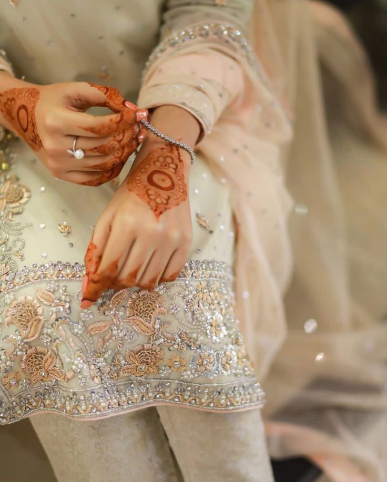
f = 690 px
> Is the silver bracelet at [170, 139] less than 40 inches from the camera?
Yep
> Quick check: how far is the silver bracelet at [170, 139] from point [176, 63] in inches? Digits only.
4.6
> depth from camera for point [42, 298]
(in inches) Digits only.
25.1
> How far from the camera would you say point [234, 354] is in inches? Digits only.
26.5
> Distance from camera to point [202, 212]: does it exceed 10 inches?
Yep
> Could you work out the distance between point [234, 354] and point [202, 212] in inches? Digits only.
6.0
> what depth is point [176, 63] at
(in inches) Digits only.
28.1
